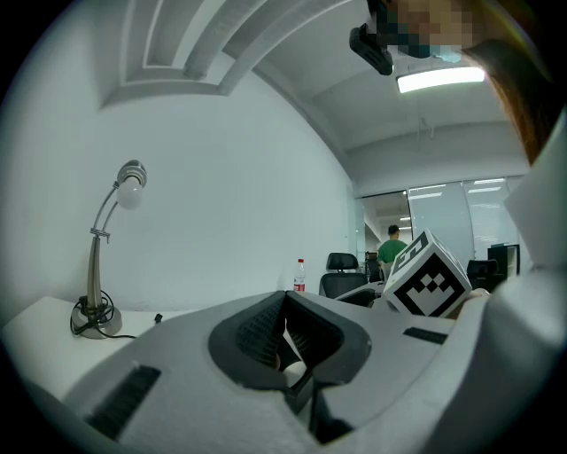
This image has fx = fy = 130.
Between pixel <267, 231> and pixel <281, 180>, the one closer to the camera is pixel <267, 231>.
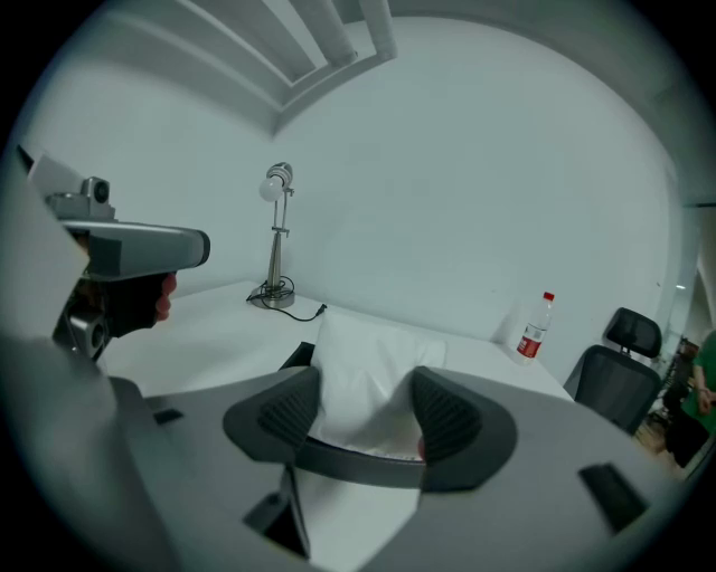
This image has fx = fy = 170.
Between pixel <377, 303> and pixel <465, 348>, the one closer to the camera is pixel <465, 348>.
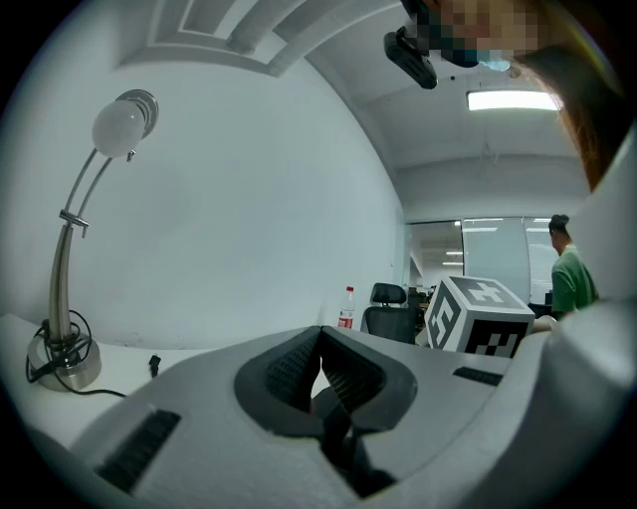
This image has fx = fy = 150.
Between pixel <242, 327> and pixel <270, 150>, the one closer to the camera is pixel <242, 327>.
